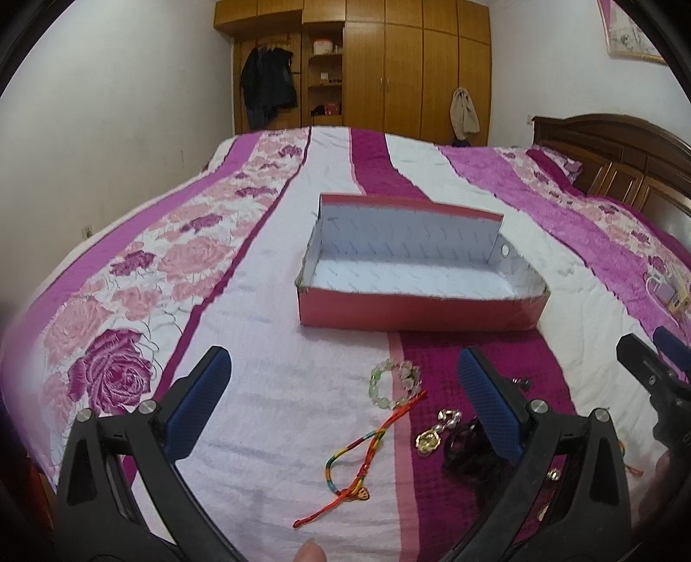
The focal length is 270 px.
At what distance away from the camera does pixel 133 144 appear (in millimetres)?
1245

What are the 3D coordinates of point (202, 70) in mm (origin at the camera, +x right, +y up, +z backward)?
(-1386, 2050, -1777)

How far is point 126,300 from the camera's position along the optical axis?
0.259m

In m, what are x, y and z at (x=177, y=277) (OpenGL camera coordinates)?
(-0.222, -0.003, -0.311)

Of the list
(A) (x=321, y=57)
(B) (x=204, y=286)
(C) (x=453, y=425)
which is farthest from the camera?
(A) (x=321, y=57)

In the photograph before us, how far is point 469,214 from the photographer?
33.3 cm

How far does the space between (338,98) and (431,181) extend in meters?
2.441

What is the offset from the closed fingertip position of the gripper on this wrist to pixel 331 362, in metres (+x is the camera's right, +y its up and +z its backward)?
(-0.007, -0.039, -0.085)

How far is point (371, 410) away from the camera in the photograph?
180mm

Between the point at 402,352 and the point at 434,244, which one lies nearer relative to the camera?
the point at 402,352

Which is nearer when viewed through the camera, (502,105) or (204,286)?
(204,286)

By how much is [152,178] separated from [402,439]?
2205 millimetres

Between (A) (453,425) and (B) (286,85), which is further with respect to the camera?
(B) (286,85)

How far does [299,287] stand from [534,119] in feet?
7.655

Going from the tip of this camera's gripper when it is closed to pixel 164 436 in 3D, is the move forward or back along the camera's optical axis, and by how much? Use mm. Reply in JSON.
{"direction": "back", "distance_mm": 81}

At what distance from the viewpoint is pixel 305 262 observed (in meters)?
0.263

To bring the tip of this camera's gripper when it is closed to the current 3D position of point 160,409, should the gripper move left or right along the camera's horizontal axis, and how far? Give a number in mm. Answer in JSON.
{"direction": "left", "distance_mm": 52}

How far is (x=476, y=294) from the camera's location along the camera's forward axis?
0.300 m

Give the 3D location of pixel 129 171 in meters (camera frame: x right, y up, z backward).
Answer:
(-1.448, 0.710, -1.283)

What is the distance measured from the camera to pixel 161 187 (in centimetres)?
167.8

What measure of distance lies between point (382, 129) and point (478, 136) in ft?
3.482

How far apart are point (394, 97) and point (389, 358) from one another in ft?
8.849

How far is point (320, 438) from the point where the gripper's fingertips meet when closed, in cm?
8.6

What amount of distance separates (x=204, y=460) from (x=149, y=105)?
224.3 cm

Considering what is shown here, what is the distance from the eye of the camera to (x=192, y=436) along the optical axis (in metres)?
0.062

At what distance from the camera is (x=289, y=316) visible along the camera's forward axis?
0.261 m

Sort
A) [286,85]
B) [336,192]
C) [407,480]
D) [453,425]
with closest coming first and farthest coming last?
[407,480], [453,425], [336,192], [286,85]
